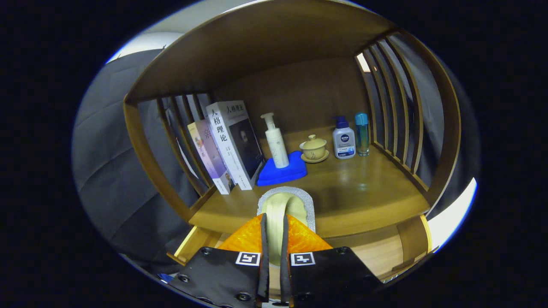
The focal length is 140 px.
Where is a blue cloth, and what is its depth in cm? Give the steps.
Position in the image: (272, 176)
Opposite edges: (259, 175), (304, 162)
Apparent size = √((304 - 259)² + (175 - 162)²) = 47 px
Actual size ≈ 12.9 cm
Depth = focal length · actual size / apparent size = 140 · 12.9 / 47 = 38.4 cm
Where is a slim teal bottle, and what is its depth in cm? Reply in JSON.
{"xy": [362, 146], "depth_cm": 36.0}
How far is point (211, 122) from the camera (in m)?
0.290
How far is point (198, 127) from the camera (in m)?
0.290
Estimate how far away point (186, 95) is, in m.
0.323
